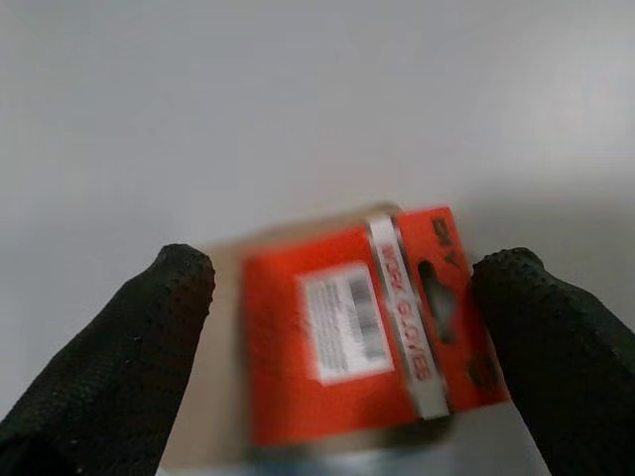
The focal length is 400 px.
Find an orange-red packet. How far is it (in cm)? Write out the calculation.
Location: (367, 336)
Edge pixels: (248, 345), (472, 305)
Size in pixels = sqrt((472 - 248)**2 + (345 - 305)**2) = 228 px
Actual size ~ 6.3 cm
Depth = focal length * actual size / size in pixels = 400 * 6.3 / 228 = 11.1 cm
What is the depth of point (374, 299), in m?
0.106
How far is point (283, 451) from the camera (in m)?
0.111
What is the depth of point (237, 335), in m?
0.123
